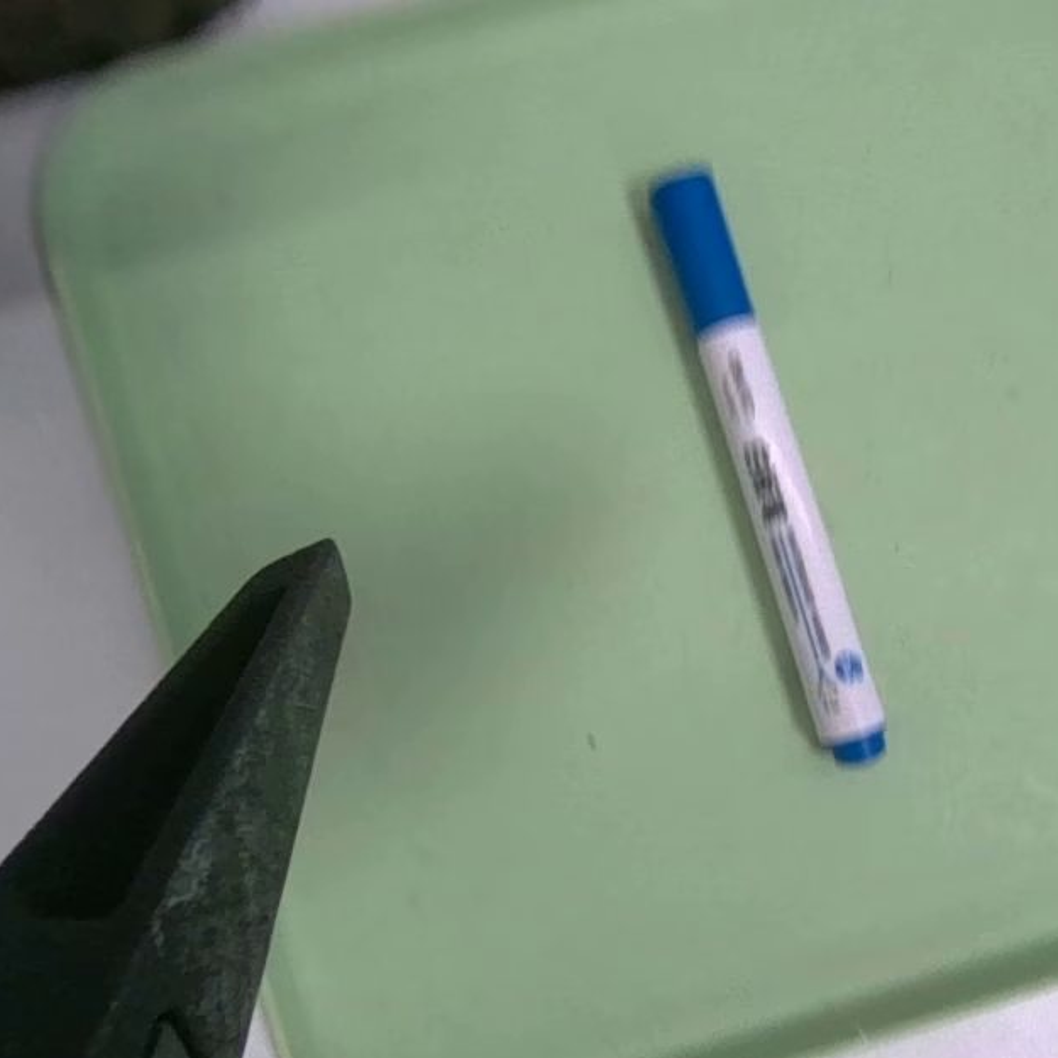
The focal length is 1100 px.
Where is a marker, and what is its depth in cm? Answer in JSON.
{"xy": [767, 462], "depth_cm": 27.1}
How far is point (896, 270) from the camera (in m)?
0.293
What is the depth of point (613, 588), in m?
0.284
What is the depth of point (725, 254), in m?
0.277
